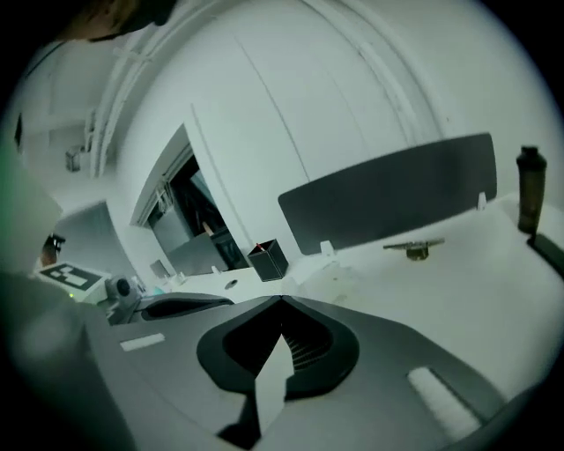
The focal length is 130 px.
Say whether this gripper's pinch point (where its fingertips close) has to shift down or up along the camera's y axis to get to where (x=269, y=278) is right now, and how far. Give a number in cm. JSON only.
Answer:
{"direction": "down", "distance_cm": 12.9}

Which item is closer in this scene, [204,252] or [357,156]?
[357,156]

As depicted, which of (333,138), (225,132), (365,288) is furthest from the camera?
(225,132)

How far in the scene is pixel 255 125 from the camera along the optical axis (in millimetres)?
535

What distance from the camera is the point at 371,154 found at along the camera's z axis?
46.1cm

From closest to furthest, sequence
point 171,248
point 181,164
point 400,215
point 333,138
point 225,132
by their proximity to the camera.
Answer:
1. point 400,215
2. point 333,138
3. point 225,132
4. point 181,164
5. point 171,248

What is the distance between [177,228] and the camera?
127.6 cm

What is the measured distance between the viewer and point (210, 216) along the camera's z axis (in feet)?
3.83

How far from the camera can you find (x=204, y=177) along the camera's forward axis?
0.69 m

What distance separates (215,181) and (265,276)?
585 mm

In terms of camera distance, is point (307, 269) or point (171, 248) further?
point (171, 248)

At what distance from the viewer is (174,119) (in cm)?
60.4

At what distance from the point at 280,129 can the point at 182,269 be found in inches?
43.72

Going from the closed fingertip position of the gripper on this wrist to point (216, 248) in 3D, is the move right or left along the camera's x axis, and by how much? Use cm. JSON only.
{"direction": "left", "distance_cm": 32.4}

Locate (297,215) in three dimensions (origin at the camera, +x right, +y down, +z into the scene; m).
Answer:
(0.048, -0.029, 0.409)

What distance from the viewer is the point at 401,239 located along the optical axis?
31.1cm

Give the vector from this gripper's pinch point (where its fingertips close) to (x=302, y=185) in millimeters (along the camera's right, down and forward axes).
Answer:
(67, -168, 269)

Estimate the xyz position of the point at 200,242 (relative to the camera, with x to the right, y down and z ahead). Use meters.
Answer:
(-0.440, 0.096, 0.652)

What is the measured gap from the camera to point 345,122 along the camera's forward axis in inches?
17.40

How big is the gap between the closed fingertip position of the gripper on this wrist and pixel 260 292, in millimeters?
339

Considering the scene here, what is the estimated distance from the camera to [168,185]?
99.2 cm

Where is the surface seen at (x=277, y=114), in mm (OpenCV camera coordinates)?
(-22, -490, 495)

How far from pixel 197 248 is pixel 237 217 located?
0.968 ft

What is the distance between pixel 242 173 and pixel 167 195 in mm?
991

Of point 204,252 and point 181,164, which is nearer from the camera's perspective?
point 204,252

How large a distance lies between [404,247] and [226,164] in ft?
2.68

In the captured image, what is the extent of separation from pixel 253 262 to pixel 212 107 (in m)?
0.82
